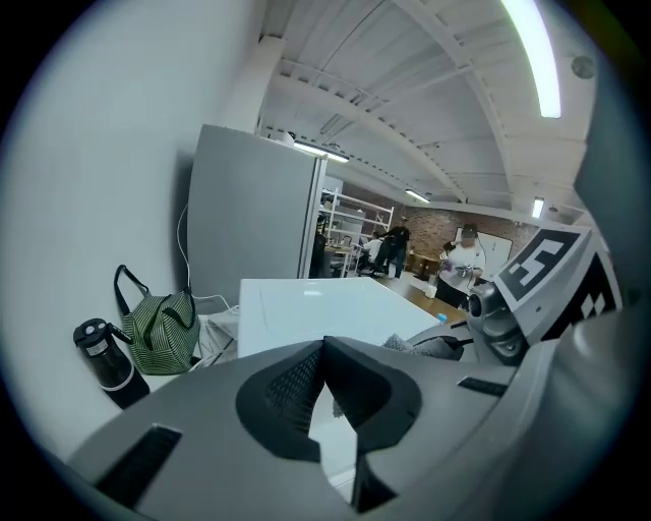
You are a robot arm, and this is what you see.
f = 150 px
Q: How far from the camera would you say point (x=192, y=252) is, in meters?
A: 0.489
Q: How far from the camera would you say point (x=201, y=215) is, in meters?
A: 0.486
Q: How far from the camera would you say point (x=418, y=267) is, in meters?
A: 3.925
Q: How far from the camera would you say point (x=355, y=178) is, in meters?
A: 3.692
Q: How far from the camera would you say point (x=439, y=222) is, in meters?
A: 3.804
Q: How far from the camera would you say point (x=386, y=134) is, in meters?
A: 2.038
